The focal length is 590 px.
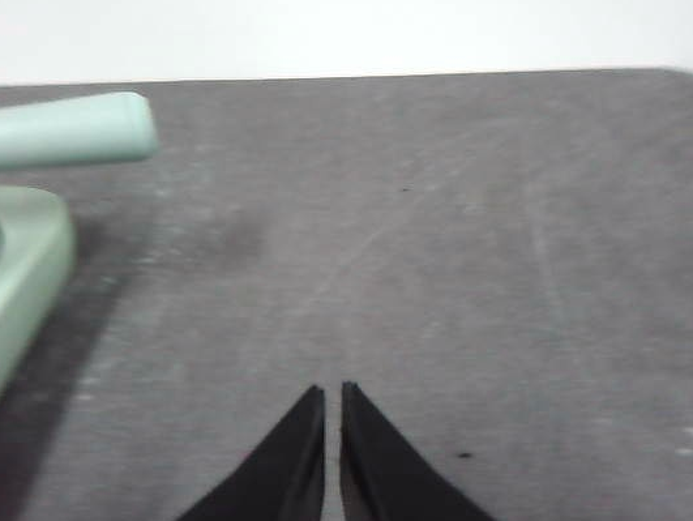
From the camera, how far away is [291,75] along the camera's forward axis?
68.6 cm

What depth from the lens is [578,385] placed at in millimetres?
284

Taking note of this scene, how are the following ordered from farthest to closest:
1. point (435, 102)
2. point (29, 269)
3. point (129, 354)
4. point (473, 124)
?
point (435, 102), point (473, 124), point (129, 354), point (29, 269)

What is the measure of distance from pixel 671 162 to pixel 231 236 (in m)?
0.360

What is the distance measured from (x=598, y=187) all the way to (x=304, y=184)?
0.224 metres

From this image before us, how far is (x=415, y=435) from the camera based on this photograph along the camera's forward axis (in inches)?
10.21

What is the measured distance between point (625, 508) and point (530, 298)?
0.132 meters

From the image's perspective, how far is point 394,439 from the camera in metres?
0.096

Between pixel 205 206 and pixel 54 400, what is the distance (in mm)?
194

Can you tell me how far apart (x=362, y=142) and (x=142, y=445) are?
0.350 meters

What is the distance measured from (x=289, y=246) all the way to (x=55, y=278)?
14.4cm

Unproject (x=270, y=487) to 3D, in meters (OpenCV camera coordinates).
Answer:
(-0.010, 0.031, 0.081)

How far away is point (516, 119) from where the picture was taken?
0.575 m

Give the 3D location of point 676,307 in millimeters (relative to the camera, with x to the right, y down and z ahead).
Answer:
(183, 26, 334)

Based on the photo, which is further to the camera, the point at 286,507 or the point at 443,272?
the point at 443,272

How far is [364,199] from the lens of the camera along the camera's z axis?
1.453ft

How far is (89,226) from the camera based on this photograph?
1.346 ft

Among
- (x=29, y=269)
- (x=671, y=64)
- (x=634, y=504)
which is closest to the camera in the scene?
(x=634, y=504)

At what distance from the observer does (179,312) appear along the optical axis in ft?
1.084

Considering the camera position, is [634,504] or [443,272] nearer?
[634,504]

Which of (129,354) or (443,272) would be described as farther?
(443,272)

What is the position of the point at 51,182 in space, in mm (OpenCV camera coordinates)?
(-236, -63, 468)

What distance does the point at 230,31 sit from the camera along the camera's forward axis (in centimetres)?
65.9
